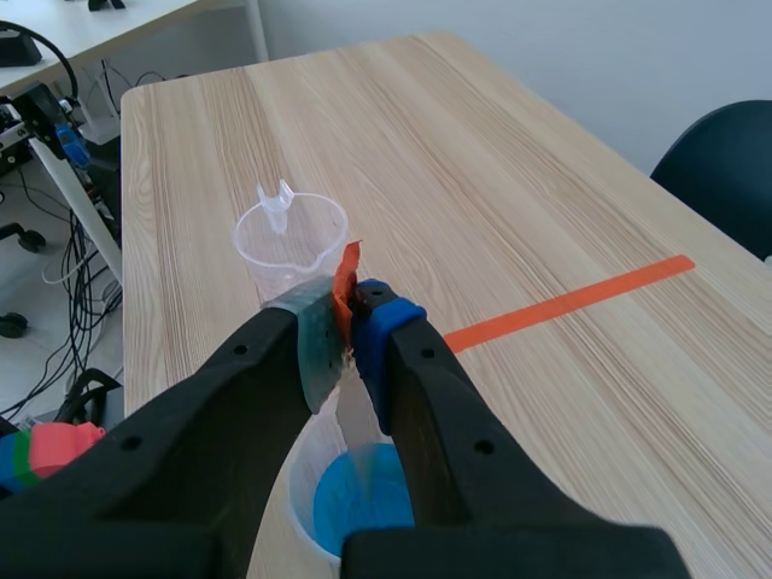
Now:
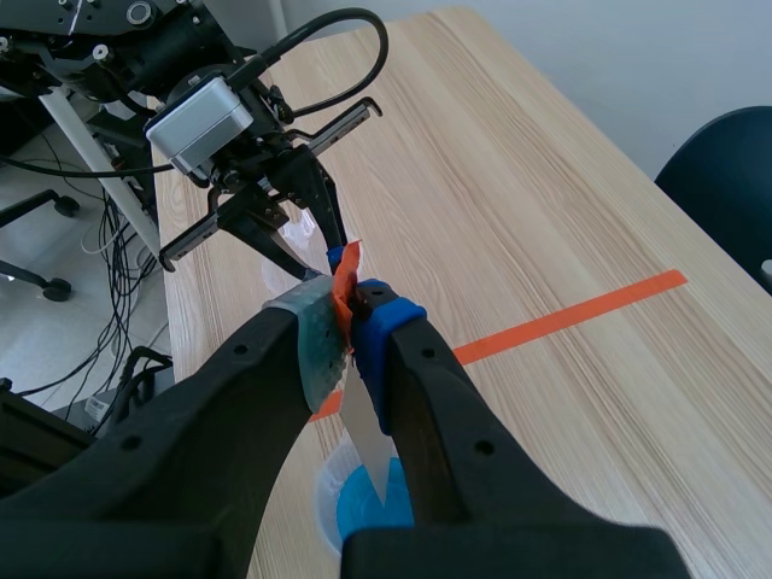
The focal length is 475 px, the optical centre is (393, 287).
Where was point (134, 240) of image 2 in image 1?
[102, 275]
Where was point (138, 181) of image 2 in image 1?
[109, 209]
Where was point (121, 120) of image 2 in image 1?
[95, 144]
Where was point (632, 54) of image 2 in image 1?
[610, 83]
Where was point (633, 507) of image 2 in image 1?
[670, 502]
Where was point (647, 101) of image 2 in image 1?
[626, 129]
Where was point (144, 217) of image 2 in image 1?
[112, 244]
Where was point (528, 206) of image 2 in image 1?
[522, 197]
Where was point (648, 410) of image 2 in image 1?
[672, 395]
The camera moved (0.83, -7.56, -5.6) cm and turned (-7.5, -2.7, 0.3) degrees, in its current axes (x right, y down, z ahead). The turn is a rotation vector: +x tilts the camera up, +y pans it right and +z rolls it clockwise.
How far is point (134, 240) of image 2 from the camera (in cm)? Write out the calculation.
Same point in image 1: (102, 275)
Lens distortion: small
With the camera's turn undone = (102, 275) rotated by (7.5, 2.7, -0.3) degrees = (129, 215)
Disparity in y = 215 - 240 = -25 px
Pixels from centre = 215 - 287 = -72 px
Depth = (focal length * move down - pixels from centre * move ahead) / disparity = (475 * (-7.56) - (-72) * (-5.6)) / (-25) = (-3591 - 403.2) / (-25) = -3994.2 / (-25) = 159.8 cm
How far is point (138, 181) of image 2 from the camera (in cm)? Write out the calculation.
Same point in image 1: (109, 209)
Lens distortion: small
With the camera's turn undone = (109, 209) rotated by (7.5, 2.7, -0.3) degrees = (130, 148)
Disparity in y = 148 - 181 = -33 px
Pixels from centre = 148 - 287 = -139 px
Depth = (focal length * move down - pixels from centre * move ahead) / disparity = (475 * (-7.56) - (-139) * (-5.6)) / (-33) = (-3591 - 778.4) / (-33) = -4369.4 / (-33) = 132.4 cm
